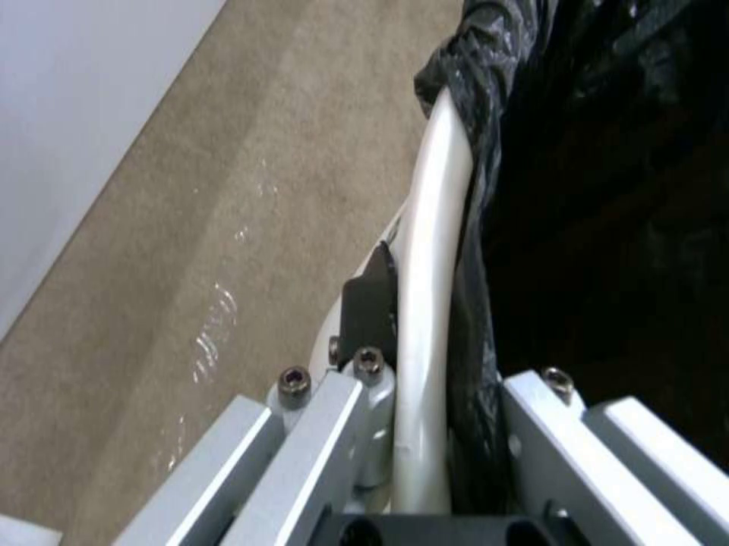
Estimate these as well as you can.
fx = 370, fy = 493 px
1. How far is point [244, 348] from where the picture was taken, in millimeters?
540 mm or so.
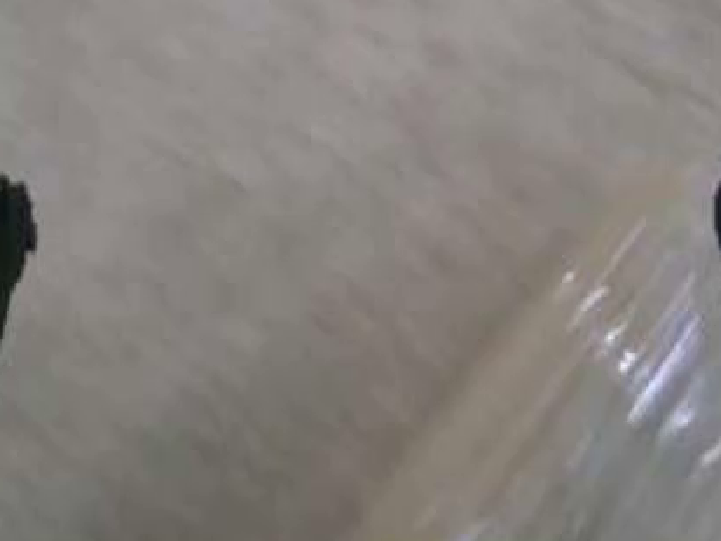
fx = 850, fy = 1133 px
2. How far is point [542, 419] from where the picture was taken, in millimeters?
161 mm or so.
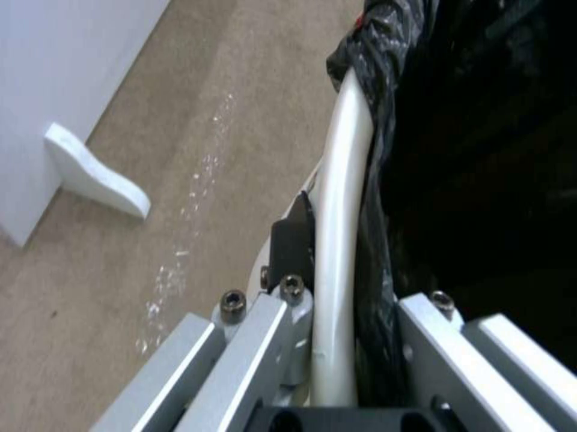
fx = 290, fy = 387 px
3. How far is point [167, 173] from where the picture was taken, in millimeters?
569 mm or so.
